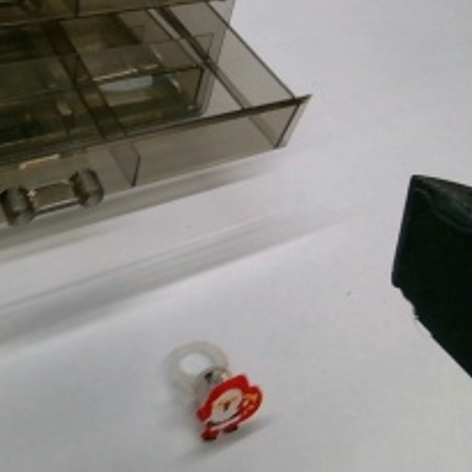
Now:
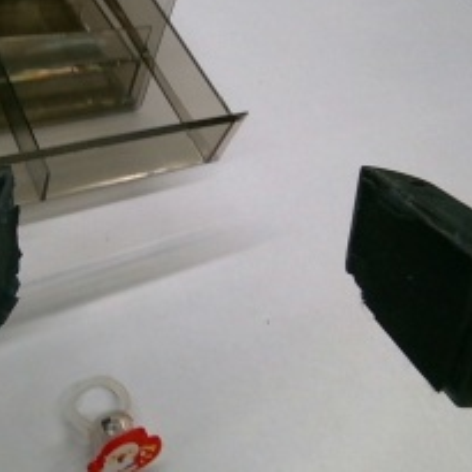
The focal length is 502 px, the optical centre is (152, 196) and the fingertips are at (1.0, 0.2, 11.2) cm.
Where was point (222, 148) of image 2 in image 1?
[289, 133]
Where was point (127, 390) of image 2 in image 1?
[223, 351]
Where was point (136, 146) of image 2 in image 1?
[208, 138]
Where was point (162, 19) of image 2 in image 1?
[222, 24]
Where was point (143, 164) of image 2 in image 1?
[216, 155]
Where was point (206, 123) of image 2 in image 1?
[271, 107]
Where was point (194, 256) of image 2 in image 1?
[272, 238]
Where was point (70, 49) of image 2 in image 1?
[141, 60]
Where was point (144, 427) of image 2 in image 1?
[245, 376]
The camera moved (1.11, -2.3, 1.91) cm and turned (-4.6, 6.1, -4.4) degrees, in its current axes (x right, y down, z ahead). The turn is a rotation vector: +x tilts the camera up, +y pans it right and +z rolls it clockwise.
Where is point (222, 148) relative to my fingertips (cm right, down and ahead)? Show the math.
Match in image 1: (289, 133)
Lens distortion: small
With the camera's turn undone = (289, 133) rotated by (4.6, -6.1, 4.4) degrees = (240, 102)
Disparity in y = 102 - 148 = -46 px
Pixels from centre = 102 - 196 = -94 px
Depth = (focal length * move down - pixels from centre * move ahead) / disparity = (502 * (-2.3) - (-94) * 1.91) / (-46) = (-1154.6 - (-179.54)) / (-46) = -975.06 / (-46) = 21.2 cm
Right of the camera = (x - centre x) * depth / focal length = (222 - 152) * 21.2 / 502 = 3.0 cm
Down from the camera = (y - centre y) * depth / focal length = (148 - 196) * 21.2 / 502 = -2.0 cm
Offset = (right, down, depth) - fingertips = (3.0, -2.0, 21.2) - (1.0, 0.2, 11.2) = (2.0, -2.2, 10.0) cm
Is that point where the fingertips would close? no
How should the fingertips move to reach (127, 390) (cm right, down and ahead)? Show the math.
Match in image 1: (223, 351)
Lens distortion: small
With the camera's turn undone = (223, 351) rotated by (4.6, -6.1, 4.4) degrees = (158, 310)
Disparity in y = 310 - 390 = -80 px
Pixels from centre = 310 - 196 = 114 px
Depth = (focal length * move down - pixels from centre * move ahead) / disparity = (502 * (-2.3) - 114 * 1.91) / (-80) = (-1154.6 - 217.74) / (-80) = -1372.34 / (-80) = 17.2 cm
Right of the camera = (x - centre x) * depth / focal length = (127 - 152) * 17.2 / 502 = -0.9 cm
Down from the camera = (y - centre y) * depth / focal length = (390 - 196) * 17.2 / 502 = 6.6 cm
Offset = (right, down, depth) - fingertips = (-0.9, 6.6, 17.2) - (1.0, 0.2, 11.2) = (-1.9, 6.4, 6.0) cm
Is that point where the fingertips would close? no
